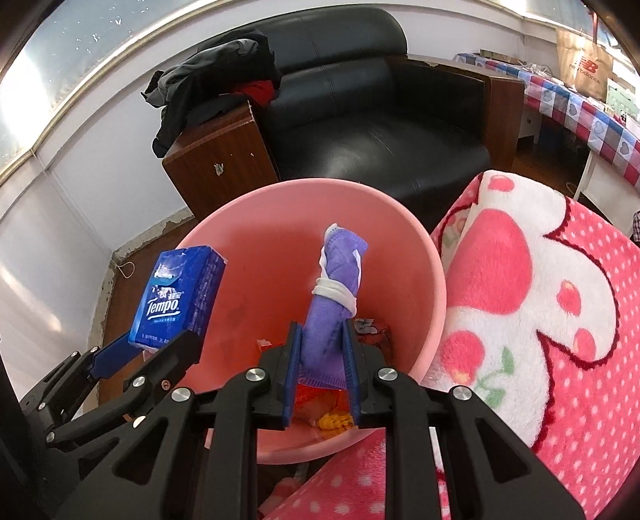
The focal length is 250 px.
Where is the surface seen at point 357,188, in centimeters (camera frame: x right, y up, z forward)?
(3.0, 5.8, 19.4)

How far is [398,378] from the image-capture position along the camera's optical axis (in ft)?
0.246

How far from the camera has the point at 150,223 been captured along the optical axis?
3.820ft

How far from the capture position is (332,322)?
0.121 metres

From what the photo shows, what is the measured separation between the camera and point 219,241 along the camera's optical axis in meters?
0.229

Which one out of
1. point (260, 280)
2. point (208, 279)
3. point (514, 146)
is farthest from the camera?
point (514, 146)

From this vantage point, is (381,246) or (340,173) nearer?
(381,246)

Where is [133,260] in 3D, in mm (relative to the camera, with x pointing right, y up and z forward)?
(-1089, 5, 1152)

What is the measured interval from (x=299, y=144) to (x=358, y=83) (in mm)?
344

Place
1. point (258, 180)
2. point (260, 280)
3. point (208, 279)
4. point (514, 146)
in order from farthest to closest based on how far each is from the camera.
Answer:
point (514, 146)
point (258, 180)
point (260, 280)
point (208, 279)

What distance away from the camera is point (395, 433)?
0.052 m

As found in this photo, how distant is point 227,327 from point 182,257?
132mm

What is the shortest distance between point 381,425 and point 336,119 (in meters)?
0.855

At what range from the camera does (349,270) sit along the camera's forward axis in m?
0.132

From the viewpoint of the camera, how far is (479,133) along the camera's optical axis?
490 mm

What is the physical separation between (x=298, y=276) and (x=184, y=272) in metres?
0.162

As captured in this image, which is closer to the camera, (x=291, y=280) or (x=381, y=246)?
(x=381, y=246)

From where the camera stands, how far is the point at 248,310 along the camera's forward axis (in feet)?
0.913

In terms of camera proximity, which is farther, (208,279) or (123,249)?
(123,249)

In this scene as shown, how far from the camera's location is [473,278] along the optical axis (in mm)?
147

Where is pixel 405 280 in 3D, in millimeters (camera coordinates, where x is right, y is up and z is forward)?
(68, -16, 189)

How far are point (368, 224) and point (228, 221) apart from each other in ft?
0.432

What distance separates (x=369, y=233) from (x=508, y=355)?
0.492 feet
